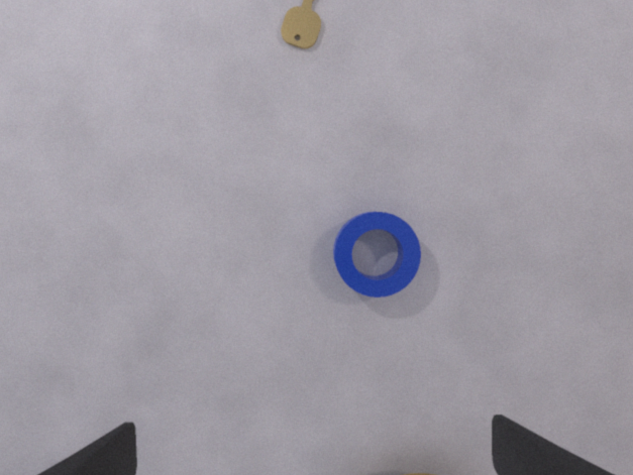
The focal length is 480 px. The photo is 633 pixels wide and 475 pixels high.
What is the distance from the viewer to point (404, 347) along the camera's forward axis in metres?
0.322

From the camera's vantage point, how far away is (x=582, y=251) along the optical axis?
0.320 m

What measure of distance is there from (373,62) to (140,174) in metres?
0.171

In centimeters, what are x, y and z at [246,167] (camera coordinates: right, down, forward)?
(-4.6, -4.6, 31.4)

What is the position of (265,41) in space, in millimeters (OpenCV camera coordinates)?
(-34, -129, 309)

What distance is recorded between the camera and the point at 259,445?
32.6 cm

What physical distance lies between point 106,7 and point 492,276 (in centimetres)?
31.1

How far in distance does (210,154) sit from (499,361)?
236 millimetres

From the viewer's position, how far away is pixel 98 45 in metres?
0.308

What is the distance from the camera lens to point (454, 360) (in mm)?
323

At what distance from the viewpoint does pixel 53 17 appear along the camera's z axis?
1.006 feet

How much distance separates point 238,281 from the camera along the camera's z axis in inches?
12.55

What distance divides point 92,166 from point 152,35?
0.096 metres

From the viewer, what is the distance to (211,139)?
31.3 centimetres
